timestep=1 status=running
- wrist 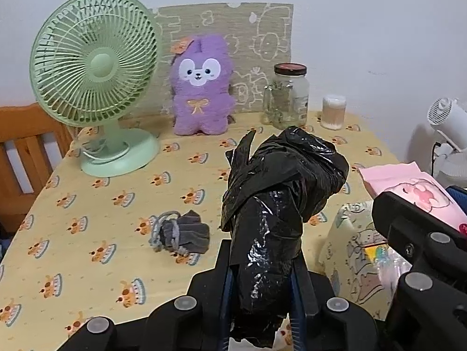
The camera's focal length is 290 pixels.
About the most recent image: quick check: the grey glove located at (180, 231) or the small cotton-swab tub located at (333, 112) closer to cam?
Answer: The grey glove is closer.
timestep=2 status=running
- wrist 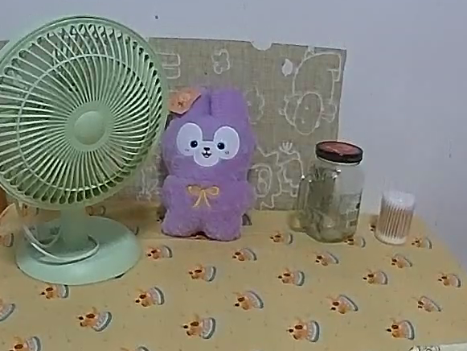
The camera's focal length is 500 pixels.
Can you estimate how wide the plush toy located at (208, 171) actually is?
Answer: Around 12.8cm across.
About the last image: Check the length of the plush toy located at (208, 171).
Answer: 22.4cm, roughly.
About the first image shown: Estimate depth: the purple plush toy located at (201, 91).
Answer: Roughly 57.2cm from the viewpoint.
